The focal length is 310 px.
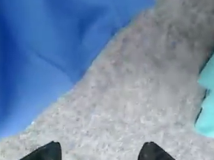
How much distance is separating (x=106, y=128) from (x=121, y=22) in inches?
3.16

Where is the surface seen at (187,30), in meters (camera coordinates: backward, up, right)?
(-0.224, 0.034, 0.055)

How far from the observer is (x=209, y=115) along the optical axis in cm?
23.9

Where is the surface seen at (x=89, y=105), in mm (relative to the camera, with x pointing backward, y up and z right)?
(-224, -18, -12)

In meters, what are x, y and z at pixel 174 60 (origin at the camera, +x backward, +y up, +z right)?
(-0.231, 0.014, 0.048)

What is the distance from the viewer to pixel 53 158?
0.122m

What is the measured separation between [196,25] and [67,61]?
0.093 meters

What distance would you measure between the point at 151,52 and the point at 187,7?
0.038 meters

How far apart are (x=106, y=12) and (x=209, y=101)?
0.101 metres

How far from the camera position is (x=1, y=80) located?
19.5cm

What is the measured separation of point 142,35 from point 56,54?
2.37 inches

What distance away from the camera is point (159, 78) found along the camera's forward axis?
0.764 ft

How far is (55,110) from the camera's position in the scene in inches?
8.54

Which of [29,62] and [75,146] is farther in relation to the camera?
[75,146]

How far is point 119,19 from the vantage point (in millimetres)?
205

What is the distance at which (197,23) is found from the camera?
0.225 metres

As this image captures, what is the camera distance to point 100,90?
22.2cm

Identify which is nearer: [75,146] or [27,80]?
[27,80]

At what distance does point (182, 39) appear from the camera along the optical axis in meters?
0.226

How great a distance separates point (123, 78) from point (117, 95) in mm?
13
